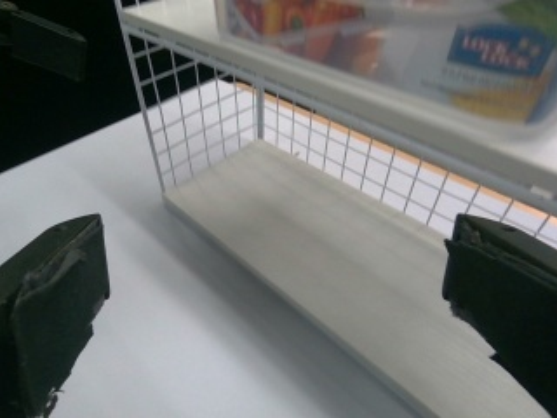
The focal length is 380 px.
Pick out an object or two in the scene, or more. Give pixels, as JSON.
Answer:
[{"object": "clear box", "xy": [432, 44]}]

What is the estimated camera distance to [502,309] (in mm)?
79

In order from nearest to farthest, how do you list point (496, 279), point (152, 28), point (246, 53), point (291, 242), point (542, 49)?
point (496, 279) → point (542, 49) → point (246, 53) → point (152, 28) → point (291, 242)

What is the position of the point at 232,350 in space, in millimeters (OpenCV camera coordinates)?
(-37, 113, 299)

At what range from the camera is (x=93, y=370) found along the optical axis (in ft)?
0.93

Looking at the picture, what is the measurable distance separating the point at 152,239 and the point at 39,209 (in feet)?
0.51

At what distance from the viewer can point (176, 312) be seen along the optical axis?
0.32 m

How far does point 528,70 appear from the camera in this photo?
134 mm

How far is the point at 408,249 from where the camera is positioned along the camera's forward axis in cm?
35.6

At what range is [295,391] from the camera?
278mm

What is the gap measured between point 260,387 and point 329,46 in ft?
0.77

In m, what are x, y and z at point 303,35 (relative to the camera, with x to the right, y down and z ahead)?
(0.012, -0.083, 0.183)

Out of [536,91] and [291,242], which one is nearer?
[536,91]

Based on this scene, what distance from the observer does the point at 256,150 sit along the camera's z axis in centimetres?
47.0

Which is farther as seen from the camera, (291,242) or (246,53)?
(291,242)

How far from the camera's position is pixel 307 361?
0.966ft

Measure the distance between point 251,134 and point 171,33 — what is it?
270mm

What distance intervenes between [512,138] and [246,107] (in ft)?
1.54
